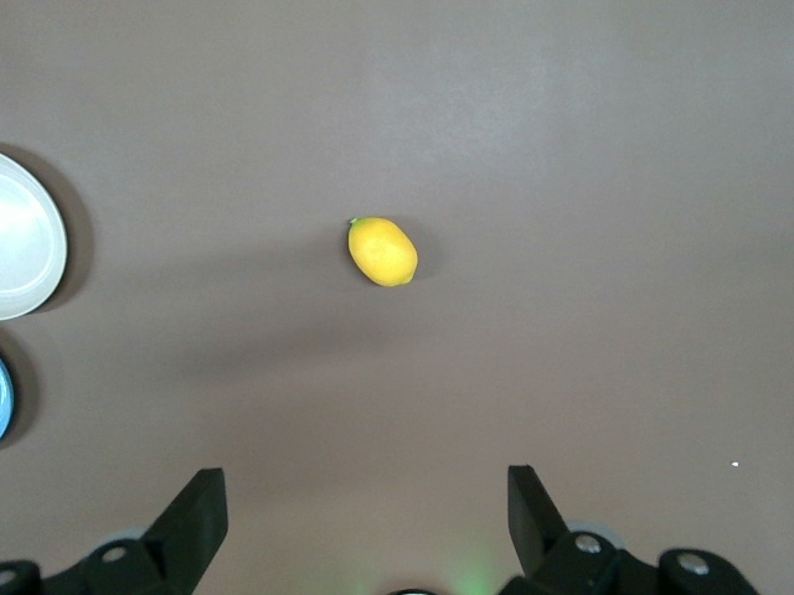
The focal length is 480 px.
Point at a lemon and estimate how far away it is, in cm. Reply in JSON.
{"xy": [385, 254], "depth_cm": 52.7}
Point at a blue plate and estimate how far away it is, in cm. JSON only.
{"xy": [6, 389], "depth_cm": 59.1}
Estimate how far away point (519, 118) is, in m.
0.54
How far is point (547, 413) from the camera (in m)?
0.64
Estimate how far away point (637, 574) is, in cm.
10.1
